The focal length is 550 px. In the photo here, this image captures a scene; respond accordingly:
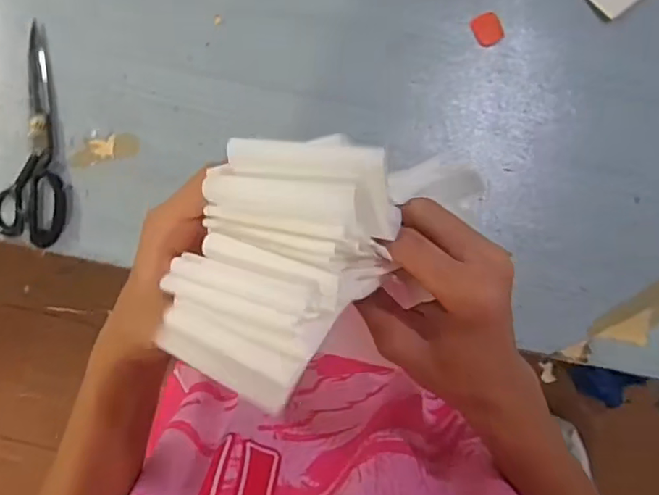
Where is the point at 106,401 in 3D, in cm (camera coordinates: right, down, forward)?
(-12.5, 8.5, 31.2)

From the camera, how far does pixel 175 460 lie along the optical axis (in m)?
0.37

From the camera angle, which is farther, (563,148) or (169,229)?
(563,148)

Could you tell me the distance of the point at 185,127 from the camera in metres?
0.72

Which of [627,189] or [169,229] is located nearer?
[169,229]

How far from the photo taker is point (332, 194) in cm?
22.1

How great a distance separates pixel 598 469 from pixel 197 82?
4.486 feet

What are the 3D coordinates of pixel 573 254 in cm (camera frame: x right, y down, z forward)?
(32.1, 0.6, 73.8)

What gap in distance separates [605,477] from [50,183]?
1.45 m

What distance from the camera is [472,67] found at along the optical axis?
748 millimetres

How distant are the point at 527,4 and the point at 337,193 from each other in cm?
68.6

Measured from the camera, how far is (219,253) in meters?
0.24

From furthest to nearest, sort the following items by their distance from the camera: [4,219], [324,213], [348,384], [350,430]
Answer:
[4,219], [348,384], [350,430], [324,213]

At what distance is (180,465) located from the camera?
0.37 meters

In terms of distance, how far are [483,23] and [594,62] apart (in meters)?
0.16

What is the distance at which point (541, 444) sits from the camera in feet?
1.06

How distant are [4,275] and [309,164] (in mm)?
1417

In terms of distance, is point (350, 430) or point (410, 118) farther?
point (410, 118)

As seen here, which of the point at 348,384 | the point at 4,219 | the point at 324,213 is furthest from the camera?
the point at 4,219

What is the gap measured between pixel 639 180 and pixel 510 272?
0.55 meters

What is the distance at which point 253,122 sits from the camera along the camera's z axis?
2.411 ft

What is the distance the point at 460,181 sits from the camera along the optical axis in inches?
28.69

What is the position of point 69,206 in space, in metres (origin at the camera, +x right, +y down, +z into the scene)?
(-0.334, -0.054, 0.693)
